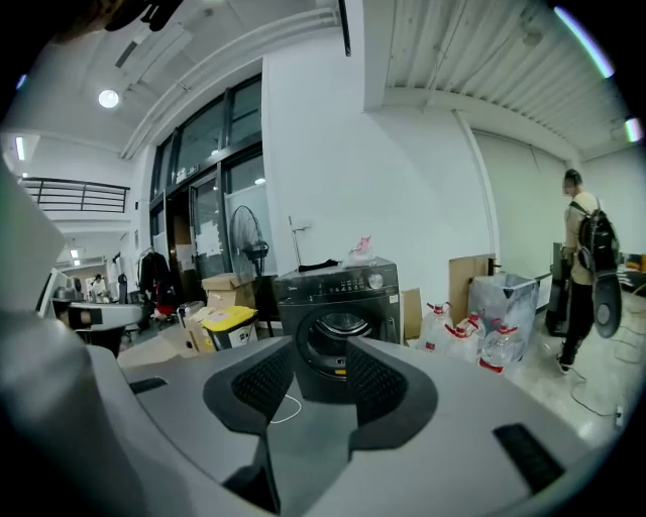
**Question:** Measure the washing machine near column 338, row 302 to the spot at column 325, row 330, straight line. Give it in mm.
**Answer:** Approximately 500 mm

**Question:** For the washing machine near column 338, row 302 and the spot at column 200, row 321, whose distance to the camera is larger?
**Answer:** The spot at column 200, row 321

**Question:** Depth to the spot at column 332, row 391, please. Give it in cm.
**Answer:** Approximately 75.8 cm

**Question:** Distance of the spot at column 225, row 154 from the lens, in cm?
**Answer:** Approximately 180.2 cm

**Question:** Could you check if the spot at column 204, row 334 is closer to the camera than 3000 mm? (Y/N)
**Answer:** Y

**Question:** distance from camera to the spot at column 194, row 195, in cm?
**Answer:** Approximately 207.0 cm

